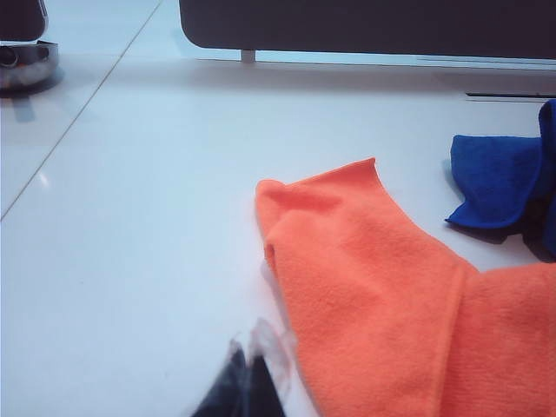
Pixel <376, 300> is 2 cm above the table.
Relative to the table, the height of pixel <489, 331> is 4 cm.
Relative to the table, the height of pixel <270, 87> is 0 cm.
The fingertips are 12 cm off the table.
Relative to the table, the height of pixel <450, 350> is 3 cm.
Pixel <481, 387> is 3 cm above the table.
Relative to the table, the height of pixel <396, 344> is 3 cm.
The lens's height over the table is 21 cm.
